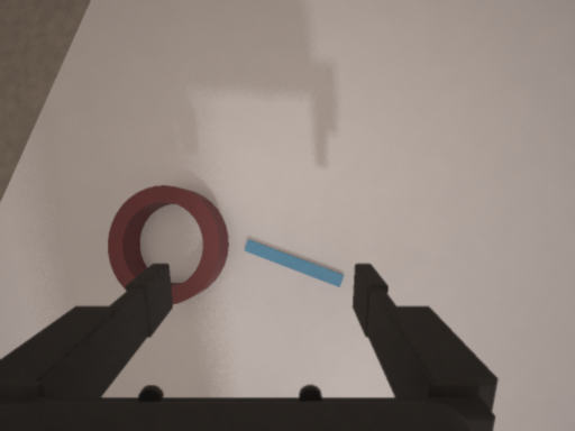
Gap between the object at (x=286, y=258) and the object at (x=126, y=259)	1.6 cm
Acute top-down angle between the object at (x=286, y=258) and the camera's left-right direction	20 deg
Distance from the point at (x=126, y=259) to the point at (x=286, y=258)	14.4 cm
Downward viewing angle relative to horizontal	82 deg
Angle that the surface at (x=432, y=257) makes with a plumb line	90 deg
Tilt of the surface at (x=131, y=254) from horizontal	90 deg
